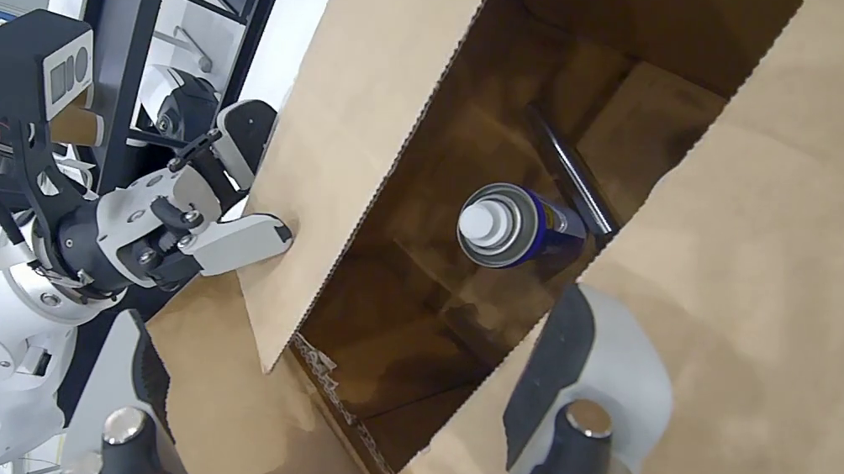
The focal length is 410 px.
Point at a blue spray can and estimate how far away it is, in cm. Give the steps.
Position in the image: (500, 228)
Opposite edges: (523, 186), (523, 263)
Size in the image = 263 - 186 = 77 px
Actual size ≈ 3.6 cm
Distance = focal length × actual size / size in the image = 410 × 3.6 / 77 = 19.2 cm
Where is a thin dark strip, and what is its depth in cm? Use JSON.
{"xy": [569, 172], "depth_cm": 26.2}
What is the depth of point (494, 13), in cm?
26.2
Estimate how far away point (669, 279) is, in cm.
10.3
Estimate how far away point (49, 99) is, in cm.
18.5
